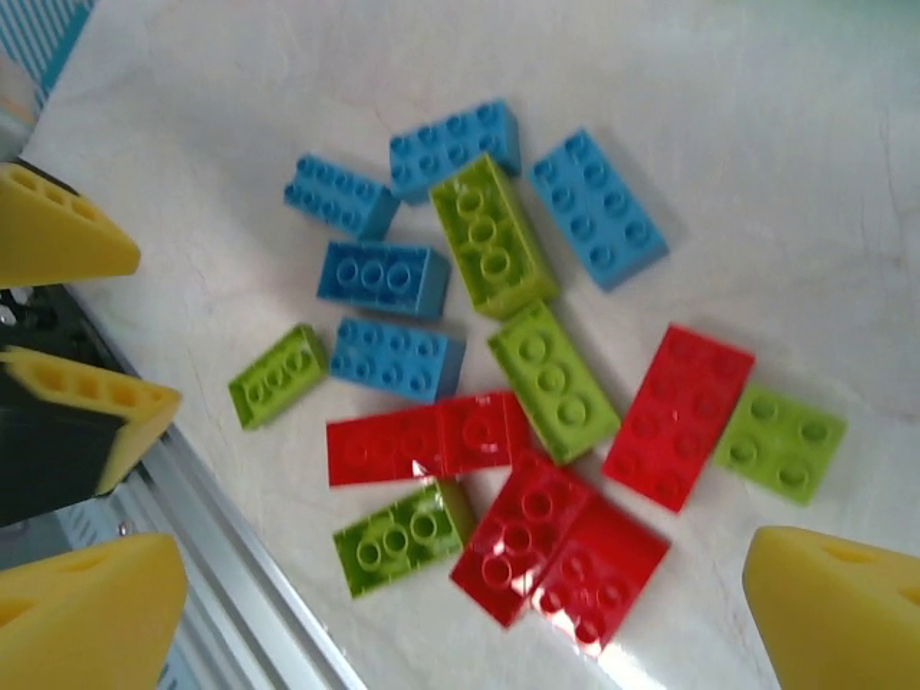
### Tell me the distance from the viewpoint to the blue lego at (355, 204). (Unit: cm)
29.5

### How far into the scene is the small red block at (687, 394), counting from the camera? (Unit: cm)
20.5

### what length is the small red block at (687, 394)
(Unit: cm)
6.1

### Would the blue brick at (614, 237) make it through a 1.9 cm-wide passage? (Y/N)
N

### I'd like the real length of the blue brick at (614, 237), please. (Unit: cm)
6.5

### Does a 1 cm opening suffice to grasp the blue lego at (355, 204) across its width? (Y/N)
N

### Depth reading at the blue brick at (614, 237)? (Unit: cm)
22.6

